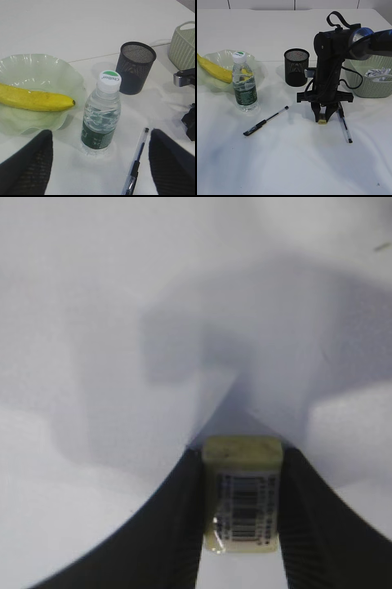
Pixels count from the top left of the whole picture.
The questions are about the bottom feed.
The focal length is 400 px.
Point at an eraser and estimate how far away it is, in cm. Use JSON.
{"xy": [242, 493], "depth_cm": 10.9}
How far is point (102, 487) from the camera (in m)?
0.124
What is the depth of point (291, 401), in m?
0.111
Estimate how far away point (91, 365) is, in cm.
10.7
